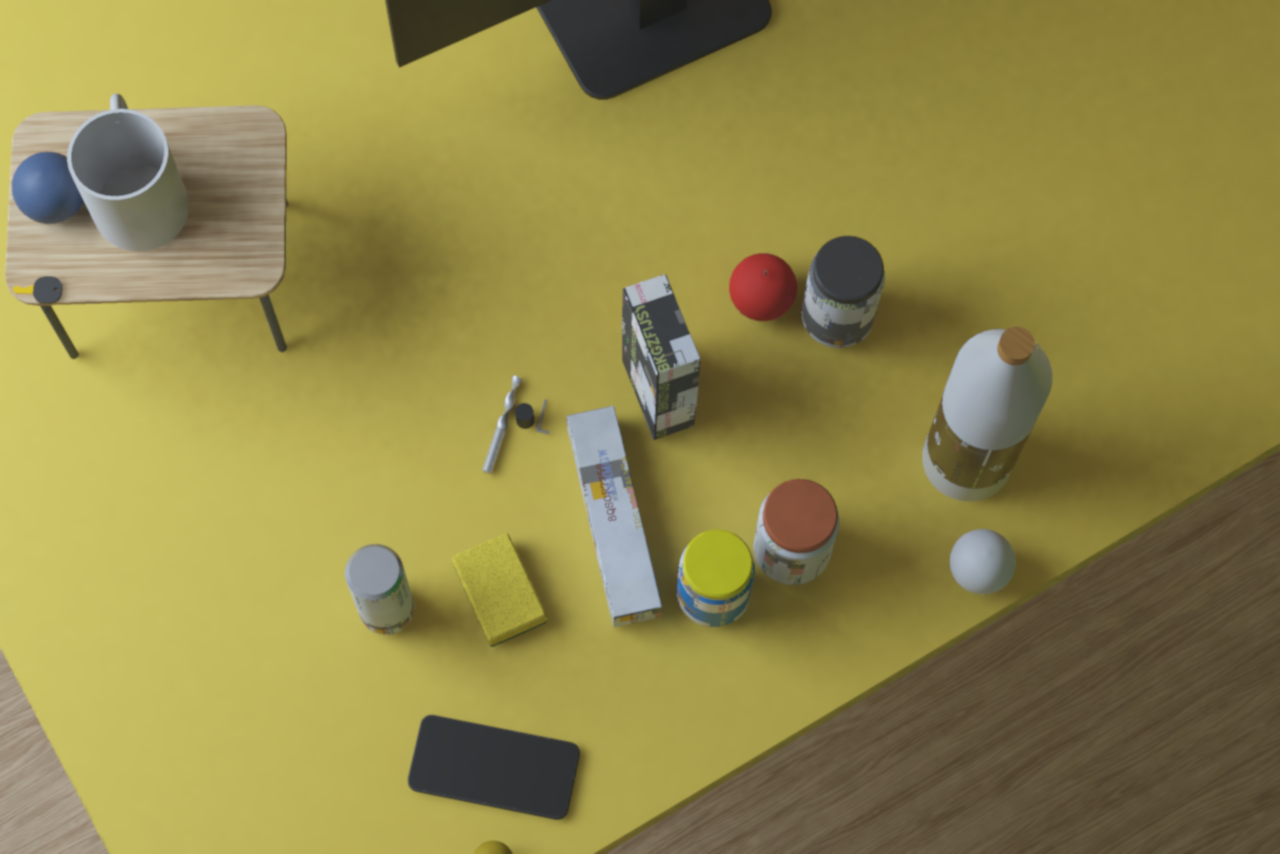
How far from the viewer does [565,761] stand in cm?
225.7

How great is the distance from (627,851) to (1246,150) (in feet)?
3.950

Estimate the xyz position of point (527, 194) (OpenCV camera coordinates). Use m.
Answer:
(-0.114, -0.236, 2.458)

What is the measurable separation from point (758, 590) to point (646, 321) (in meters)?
0.296

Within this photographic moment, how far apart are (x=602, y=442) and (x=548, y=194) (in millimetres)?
288

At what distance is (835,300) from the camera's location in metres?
2.298

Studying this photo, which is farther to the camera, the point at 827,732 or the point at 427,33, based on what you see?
the point at 827,732

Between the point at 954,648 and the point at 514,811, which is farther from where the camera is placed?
the point at 954,648

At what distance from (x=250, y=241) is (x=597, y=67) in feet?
1.488

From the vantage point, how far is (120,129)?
218.7 cm

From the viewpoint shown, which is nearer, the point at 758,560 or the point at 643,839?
the point at 758,560

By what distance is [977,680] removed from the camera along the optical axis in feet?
10.376

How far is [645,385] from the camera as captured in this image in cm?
229.4

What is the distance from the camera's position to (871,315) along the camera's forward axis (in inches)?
92.52

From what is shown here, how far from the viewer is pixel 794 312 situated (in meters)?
2.418

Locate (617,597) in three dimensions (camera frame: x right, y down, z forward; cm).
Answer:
(-2.1, 16.1, 227.9)

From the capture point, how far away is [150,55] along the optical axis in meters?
2.506
